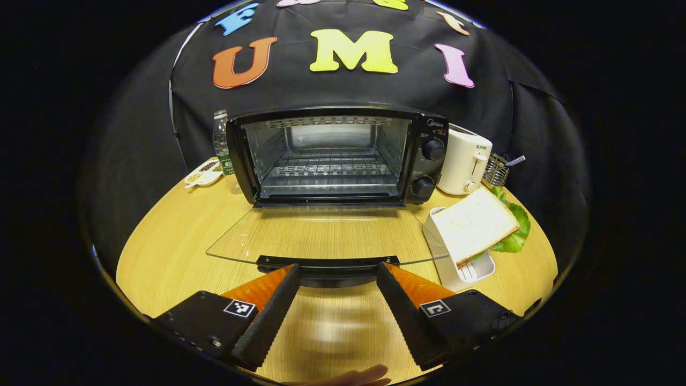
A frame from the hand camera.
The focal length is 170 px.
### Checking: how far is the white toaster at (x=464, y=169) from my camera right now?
11.3 in

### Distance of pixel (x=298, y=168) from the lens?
14.2 in

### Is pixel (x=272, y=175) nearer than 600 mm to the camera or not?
yep

